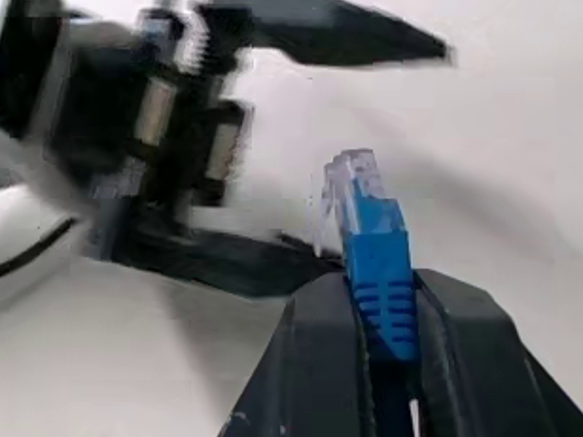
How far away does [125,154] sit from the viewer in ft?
0.704

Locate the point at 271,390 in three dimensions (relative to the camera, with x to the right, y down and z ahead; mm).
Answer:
(-2, 16, 70)

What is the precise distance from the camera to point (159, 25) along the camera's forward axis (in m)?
0.230

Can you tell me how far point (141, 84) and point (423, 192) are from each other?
0.106 meters

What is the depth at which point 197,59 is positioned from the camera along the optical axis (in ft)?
0.752

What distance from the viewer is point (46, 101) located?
20.4cm

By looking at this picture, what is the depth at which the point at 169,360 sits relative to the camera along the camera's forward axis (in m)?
0.252

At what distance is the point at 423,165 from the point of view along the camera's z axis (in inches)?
10.70

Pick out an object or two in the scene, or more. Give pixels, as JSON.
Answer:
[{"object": "blue ethernet cable", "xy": [373, 271]}]

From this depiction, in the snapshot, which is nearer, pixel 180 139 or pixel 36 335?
pixel 180 139

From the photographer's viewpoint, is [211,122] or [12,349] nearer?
[211,122]

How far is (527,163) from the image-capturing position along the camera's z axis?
0.255 metres

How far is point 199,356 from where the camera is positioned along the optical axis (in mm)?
248

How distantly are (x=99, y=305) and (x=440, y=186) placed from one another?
136 mm

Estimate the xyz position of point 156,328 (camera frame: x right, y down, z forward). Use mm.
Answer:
(-48, 39, 266)

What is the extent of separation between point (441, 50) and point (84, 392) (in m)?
0.165

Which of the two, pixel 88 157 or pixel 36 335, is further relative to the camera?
pixel 36 335

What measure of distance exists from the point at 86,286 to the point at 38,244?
0.044m
